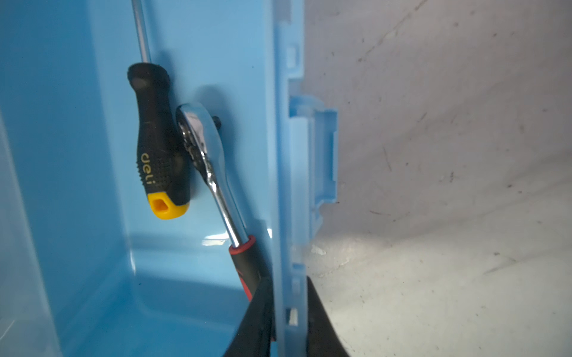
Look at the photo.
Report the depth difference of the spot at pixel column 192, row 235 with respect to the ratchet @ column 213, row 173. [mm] About 25 millimeters further away.
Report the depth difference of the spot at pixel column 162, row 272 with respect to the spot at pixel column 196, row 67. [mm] About 33 millimeters further away.
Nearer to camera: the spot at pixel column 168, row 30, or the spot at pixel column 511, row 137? The spot at pixel column 511, row 137 is nearer.
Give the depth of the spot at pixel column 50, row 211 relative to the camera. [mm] Close to 118 millimeters.
